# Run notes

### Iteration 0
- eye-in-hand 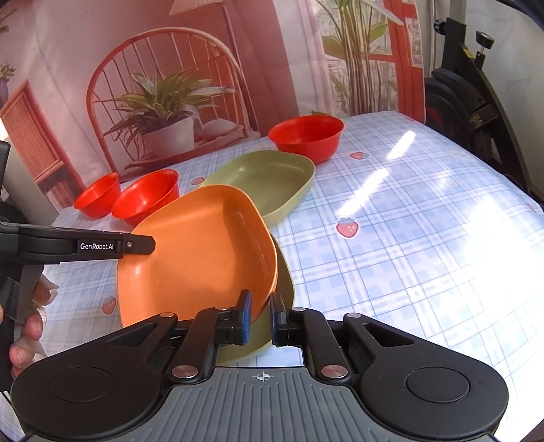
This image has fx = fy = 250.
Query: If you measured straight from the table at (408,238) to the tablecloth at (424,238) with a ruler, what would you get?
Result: 0.8 inches
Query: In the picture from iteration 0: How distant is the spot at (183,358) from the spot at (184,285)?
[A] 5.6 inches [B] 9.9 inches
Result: A

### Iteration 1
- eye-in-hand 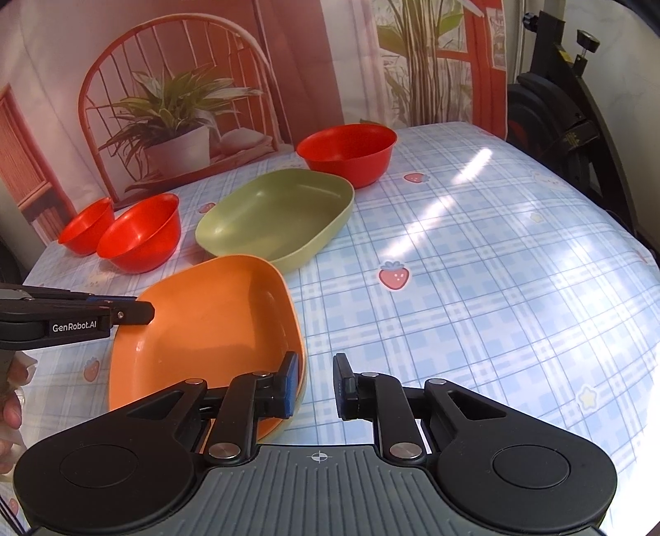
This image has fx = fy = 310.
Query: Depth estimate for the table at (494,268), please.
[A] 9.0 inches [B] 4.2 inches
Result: A
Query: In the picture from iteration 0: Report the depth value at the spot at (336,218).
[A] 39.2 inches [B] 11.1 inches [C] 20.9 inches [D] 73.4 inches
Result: B
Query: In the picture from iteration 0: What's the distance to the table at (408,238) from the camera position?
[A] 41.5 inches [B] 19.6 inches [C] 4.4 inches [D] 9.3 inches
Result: D
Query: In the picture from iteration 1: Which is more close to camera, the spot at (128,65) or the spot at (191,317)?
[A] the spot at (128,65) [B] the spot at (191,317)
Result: B
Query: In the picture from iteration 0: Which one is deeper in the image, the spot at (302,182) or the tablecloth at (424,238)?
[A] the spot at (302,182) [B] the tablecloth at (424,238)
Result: A
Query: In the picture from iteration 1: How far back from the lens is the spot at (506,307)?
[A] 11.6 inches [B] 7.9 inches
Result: B
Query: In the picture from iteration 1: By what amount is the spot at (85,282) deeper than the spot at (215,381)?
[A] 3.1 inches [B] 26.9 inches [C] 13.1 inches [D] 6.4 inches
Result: D
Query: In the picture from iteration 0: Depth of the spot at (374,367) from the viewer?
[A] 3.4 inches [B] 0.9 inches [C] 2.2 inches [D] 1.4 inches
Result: C
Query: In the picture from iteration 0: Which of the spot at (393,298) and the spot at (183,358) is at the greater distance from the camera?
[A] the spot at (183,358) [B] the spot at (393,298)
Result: B
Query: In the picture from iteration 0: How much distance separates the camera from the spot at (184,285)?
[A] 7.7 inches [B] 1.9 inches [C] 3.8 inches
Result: A
